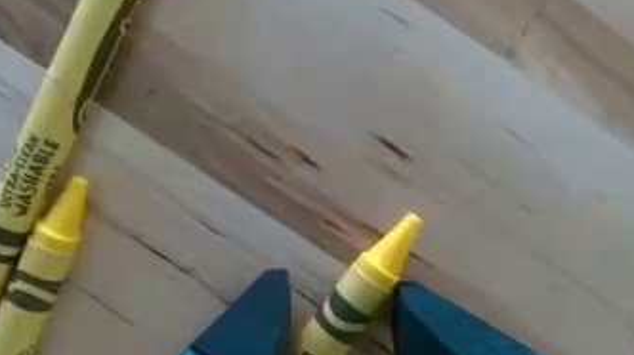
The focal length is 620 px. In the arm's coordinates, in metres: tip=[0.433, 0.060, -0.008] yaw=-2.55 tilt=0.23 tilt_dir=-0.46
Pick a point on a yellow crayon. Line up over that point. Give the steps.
Yellow crayon: at (348, 306)
Where the gripper would land: (357, 302)
Offset right in the picture ≈ -0.001 m
Offset up in the picture ≈ 0.000 m
Picture right, in the arm's axes = (cos(yaw), sin(yaw)) = (cos(-2.55), sin(-2.55)) = (-0.830, -0.558)
Picture up, in the arm's axes = (-sin(yaw), cos(yaw)) = (0.558, -0.830)
Move = offset right × picture right + offset up × picture up = -0.001 × (-0.830, -0.558) + 0.000 × (0.558, -0.830) = (0.001, 0.001) m
Target = tip + move = (0.433, 0.060) + (0.001, 0.001) = (0.434, 0.061) m
Length of the move = √(0.001² + 0.001²) = 0.001 m
Lined up before the move (within 0.02 m)? 0.001 < 0.02, so yes
